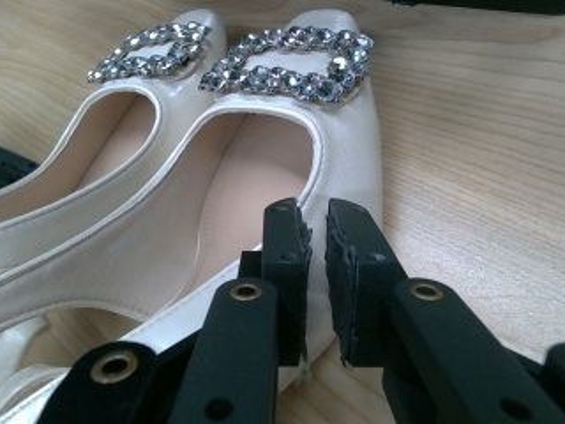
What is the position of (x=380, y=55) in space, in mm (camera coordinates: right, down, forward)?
(44, -70, 170)

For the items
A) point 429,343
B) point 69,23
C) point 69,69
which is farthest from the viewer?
point 69,23

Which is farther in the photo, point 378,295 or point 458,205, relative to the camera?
point 458,205

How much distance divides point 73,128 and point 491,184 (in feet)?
0.59

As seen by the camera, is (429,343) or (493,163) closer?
(429,343)

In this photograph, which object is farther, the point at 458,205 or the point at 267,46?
the point at 267,46

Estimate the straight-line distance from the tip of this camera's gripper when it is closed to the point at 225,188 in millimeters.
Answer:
69

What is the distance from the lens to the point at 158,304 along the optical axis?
15.1 cm

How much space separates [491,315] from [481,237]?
0.080 ft

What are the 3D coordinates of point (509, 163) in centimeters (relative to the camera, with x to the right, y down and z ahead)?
(7.6, -1.6, 12.8)

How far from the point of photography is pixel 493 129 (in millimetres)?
135

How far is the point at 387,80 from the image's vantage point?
6.41 inches

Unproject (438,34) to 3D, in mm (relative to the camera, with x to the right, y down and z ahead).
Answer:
(66, -75, 162)

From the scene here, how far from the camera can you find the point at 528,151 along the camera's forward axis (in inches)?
5.01

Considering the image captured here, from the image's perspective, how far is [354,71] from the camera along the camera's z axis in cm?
13.1

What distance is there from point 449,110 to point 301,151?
60mm

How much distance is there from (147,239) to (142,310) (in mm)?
30

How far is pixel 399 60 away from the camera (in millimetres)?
165

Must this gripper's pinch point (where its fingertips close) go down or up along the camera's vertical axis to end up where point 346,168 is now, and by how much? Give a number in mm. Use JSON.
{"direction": "up", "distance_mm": 19}

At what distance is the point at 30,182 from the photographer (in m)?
0.17

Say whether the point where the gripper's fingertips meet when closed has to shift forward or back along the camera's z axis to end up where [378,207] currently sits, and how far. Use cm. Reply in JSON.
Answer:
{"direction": "forward", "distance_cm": 1.9}

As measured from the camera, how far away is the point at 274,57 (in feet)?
0.48

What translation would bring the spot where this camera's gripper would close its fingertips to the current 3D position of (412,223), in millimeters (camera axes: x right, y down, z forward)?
(37, -2, 21)

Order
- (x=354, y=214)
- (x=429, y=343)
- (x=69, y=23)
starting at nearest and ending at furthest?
(x=429, y=343) < (x=354, y=214) < (x=69, y=23)

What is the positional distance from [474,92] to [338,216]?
0.301 ft

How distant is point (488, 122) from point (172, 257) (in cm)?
12.9

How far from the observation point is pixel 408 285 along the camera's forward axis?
0.07 meters
